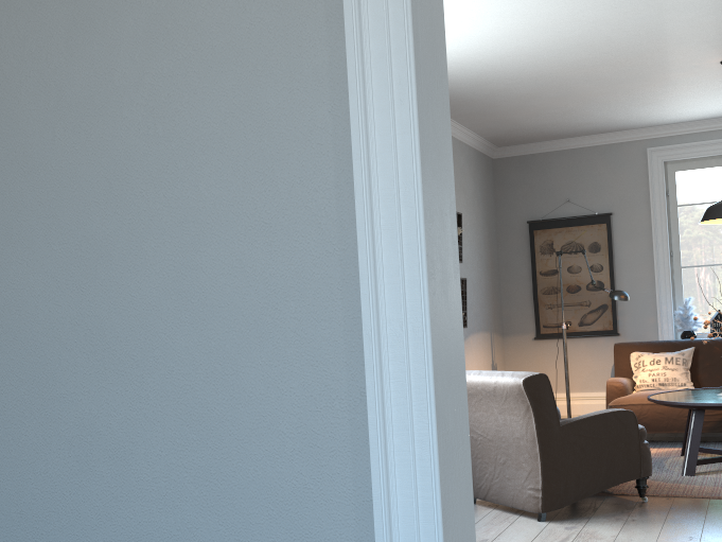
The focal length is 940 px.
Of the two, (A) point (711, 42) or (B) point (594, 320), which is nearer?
(A) point (711, 42)

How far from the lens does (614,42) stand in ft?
19.3

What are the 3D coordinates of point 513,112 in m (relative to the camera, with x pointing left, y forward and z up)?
(-1.23, 7.66, 1.27)

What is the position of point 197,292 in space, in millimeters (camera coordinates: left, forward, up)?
(361, 2068, -47)

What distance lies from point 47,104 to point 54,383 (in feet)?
2.18

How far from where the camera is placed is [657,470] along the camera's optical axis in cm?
627

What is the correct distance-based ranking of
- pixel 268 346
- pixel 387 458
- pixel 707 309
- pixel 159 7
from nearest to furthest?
1. pixel 387 458
2. pixel 268 346
3. pixel 159 7
4. pixel 707 309

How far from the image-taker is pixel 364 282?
1872 millimetres

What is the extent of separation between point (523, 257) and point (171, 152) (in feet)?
23.9

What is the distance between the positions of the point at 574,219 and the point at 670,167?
96 centimetres

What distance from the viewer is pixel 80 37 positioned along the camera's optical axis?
2.21m

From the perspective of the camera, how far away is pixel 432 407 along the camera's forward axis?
1.84m

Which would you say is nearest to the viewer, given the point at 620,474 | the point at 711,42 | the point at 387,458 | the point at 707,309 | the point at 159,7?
the point at 387,458

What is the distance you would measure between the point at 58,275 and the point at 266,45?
0.74 meters

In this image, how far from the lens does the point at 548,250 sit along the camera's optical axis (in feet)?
29.4

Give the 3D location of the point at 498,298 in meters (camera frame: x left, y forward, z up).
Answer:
(-1.32, 9.07, -0.27)

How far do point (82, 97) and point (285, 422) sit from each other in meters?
0.91

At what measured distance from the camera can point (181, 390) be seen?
6.81 ft

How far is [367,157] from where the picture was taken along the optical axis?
1883 mm

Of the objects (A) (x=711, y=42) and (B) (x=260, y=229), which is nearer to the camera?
(B) (x=260, y=229)

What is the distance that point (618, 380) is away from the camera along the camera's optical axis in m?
7.65

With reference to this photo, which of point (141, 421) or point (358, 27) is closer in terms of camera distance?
point (358, 27)

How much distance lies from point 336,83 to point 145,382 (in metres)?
0.79
